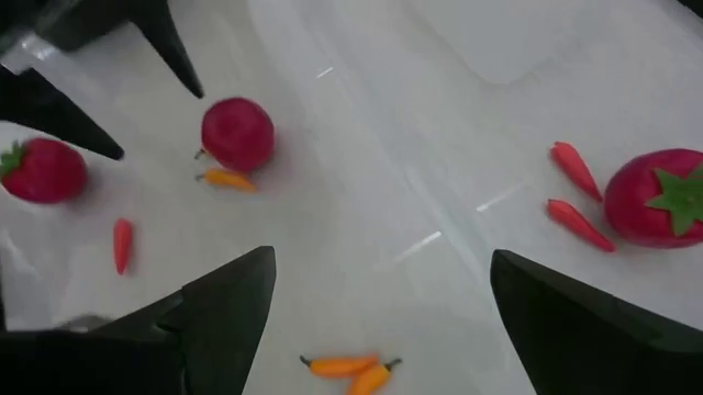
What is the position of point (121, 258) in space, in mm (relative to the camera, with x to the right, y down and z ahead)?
(-227, 57, 345)

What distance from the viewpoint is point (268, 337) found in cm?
30.3

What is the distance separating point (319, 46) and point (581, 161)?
283 millimetres

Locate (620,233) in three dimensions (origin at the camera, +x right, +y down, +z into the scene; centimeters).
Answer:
(18.9, 2.4, 25.2)

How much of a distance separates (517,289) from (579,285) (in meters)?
0.015

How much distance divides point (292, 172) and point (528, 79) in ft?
0.783

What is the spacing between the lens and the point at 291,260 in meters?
0.320

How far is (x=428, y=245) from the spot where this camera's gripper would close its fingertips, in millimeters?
199

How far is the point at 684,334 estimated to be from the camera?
61 millimetres

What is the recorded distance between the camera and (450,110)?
13.17 inches

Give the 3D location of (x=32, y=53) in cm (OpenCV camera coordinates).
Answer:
(-45.1, -20.6, 49.5)

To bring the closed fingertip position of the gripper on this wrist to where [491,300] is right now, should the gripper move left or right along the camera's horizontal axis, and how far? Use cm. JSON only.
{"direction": "right", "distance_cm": 9.6}

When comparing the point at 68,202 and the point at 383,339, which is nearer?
the point at 383,339

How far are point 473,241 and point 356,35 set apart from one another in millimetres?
252

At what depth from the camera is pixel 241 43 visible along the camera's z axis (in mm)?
418

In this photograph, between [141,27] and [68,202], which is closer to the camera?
[141,27]

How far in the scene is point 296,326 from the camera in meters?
0.301

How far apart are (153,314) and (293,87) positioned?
1.144 ft

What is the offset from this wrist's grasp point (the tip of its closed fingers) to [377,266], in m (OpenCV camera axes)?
(0.009, 0.038, 0.194)

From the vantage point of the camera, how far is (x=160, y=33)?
0.207 metres

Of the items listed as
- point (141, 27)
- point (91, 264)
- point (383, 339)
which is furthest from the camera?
point (91, 264)

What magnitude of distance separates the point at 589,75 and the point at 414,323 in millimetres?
269

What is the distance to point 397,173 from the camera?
32.6 cm

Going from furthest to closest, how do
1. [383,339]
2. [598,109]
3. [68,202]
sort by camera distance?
1. [68,202]
2. [598,109]
3. [383,339]

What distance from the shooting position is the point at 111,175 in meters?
0.394

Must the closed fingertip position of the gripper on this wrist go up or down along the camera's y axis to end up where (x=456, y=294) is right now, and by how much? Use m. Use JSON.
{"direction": "down", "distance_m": 0.057}

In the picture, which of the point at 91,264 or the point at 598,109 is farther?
the point at 91,264
